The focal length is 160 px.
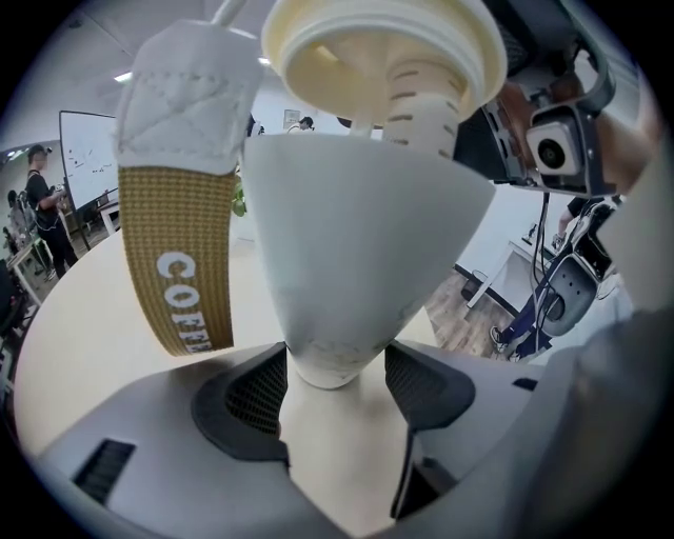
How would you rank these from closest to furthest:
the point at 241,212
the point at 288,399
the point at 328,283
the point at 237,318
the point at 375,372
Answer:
the point at 328,283 < the point at 288,399 < the point at 375,372 < the point at 237,318 < the point at 241,212

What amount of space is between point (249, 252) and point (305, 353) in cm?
27.1

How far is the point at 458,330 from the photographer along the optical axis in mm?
1103

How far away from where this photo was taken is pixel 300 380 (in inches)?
5.09

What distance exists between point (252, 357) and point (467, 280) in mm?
2395

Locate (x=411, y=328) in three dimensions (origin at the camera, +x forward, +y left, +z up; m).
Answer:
(0.189, -0.098, -0.081)

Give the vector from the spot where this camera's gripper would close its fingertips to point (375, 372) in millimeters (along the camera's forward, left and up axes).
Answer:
(33, -32, -54)

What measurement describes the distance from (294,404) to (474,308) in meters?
1.944

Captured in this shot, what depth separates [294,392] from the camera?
0.120 m

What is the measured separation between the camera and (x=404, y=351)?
0.236ft

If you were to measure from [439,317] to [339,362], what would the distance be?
1.480 m

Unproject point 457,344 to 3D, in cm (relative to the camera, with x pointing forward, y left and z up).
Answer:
(99.0, -94.5, -60.7)

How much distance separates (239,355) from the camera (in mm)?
63

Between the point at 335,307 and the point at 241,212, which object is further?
the point at 241,212

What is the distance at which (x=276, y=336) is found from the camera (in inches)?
6.45

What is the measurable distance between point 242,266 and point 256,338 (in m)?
0.140

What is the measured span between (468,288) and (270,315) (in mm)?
2005

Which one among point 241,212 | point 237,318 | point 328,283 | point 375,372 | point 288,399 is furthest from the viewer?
point 241,212

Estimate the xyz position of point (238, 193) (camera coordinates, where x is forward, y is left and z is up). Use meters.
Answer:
(0.242, 0.174, 0.132)

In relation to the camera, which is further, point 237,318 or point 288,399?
point 237,318

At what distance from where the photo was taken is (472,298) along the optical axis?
4.404 ft

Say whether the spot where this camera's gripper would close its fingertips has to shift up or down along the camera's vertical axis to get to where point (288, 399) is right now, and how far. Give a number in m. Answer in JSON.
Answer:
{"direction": "down", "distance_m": 0.064}

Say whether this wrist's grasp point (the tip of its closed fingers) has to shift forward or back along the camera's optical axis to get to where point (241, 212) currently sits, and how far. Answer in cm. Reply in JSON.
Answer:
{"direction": "forward", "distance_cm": 13.5}

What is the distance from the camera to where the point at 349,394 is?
12.4 centimetres

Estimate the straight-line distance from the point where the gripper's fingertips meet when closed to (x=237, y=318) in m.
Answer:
0.143

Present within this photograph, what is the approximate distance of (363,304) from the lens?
0.148 feet
